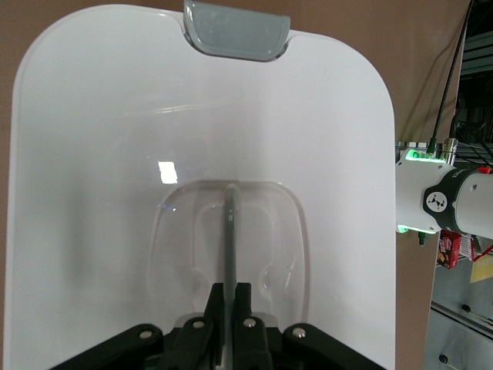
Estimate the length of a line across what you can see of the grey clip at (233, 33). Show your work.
Physical span ≈ 6.2 cm
Opposite edges: (185, 25), (285, 42)
Span in the image = √((285 - 185)² + (42 - 25)²) = 101 px
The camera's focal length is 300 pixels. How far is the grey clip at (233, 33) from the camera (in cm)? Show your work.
Depth = focal length × physical span / span in the image = 300 × 6.2 / 101 = 18.4 cm
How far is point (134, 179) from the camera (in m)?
0.188
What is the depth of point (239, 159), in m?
0.207
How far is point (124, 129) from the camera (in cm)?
18.2
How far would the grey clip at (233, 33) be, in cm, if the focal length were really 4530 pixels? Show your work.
Depth = focal length × physical span / span in the image = 4530 × 6.2 / 101 = 278.1 cm
